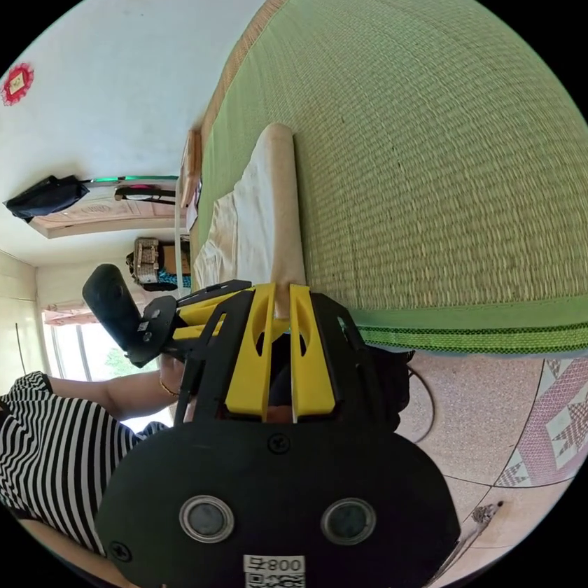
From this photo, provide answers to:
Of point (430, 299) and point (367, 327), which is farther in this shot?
point (367, 327)

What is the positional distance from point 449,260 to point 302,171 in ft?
0.557

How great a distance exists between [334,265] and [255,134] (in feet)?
1.020

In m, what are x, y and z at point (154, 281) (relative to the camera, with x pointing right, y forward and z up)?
(-1.859, 2.188, 0.161)

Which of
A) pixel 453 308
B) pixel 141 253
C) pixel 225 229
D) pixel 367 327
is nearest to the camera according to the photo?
pixel 453 308

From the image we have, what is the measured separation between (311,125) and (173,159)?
1259mm

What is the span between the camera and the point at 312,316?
0.096 m

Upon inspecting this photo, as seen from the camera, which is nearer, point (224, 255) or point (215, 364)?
point (215, 364)

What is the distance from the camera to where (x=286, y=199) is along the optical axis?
0.592 feet

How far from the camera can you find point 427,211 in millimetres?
99

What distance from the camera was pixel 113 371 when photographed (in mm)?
2080

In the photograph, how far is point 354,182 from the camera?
5.44 inches

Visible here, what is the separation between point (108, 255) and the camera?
1.957m

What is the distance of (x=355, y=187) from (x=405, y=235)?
2.27 inches

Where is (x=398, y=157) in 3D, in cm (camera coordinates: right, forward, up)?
(7.3, 10.4, 9.1)

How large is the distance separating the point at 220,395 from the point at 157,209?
215.9 centimetres

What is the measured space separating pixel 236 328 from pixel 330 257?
4.62 inches

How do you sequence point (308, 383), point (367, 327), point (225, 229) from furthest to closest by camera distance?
point (225, 229)
point (367, 327)
point (308, 383)

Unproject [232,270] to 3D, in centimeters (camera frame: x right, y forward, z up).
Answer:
(-12.1, 36.8, 4.6)

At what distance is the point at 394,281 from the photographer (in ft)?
0.414

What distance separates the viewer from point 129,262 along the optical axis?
6.472ft

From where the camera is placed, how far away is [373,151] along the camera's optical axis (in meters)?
0.117

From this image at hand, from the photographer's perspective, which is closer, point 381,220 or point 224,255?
point 381,220
